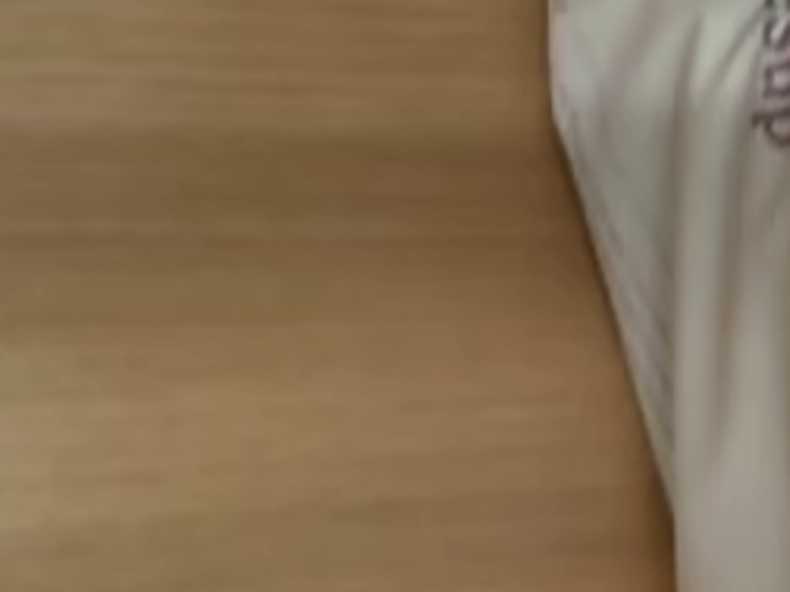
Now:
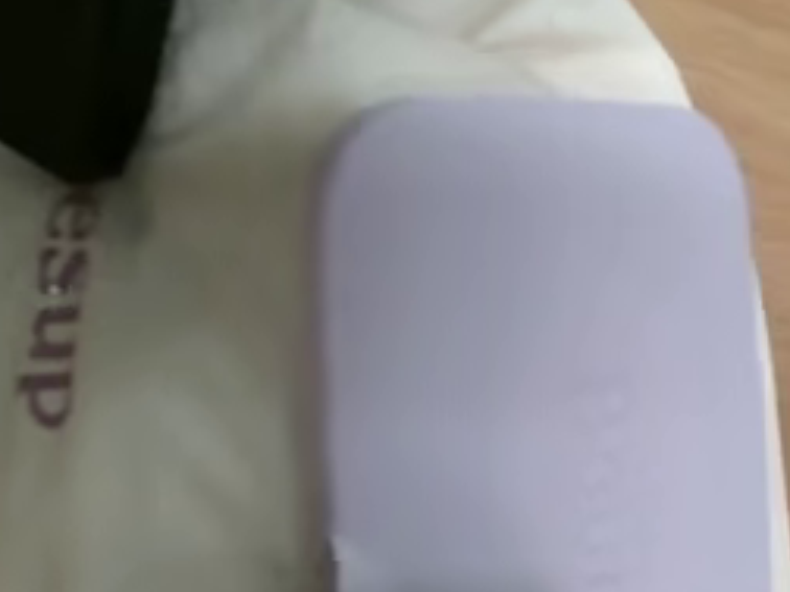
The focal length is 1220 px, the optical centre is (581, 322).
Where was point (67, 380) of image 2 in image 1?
out of view
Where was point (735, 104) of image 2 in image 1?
out of view
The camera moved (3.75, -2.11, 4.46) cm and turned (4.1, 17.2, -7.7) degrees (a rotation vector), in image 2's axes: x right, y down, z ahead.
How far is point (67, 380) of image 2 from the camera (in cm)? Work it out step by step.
Same point in image 1: out of view, so can't triangulate
Depth: about 13.2 cm
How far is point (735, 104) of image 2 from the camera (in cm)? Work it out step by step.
Same point in image 1: out of view, so can't triangulate
Depth: about 27.2 cm
